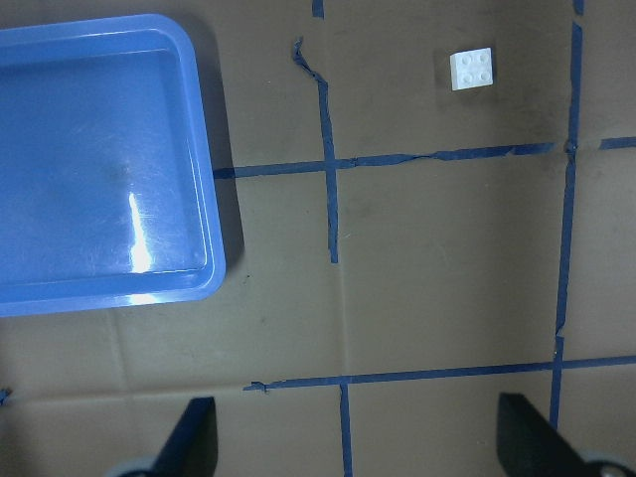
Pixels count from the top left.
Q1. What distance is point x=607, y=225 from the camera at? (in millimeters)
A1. 472 millimeters

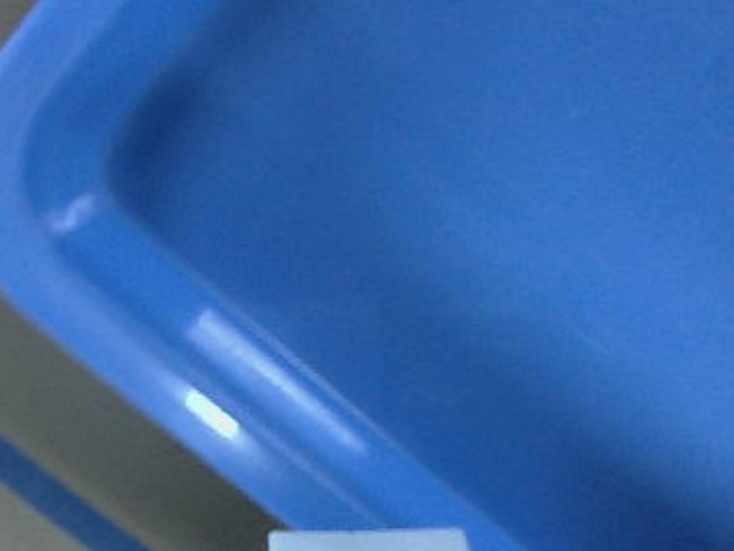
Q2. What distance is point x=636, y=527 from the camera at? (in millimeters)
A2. 254 millimeters

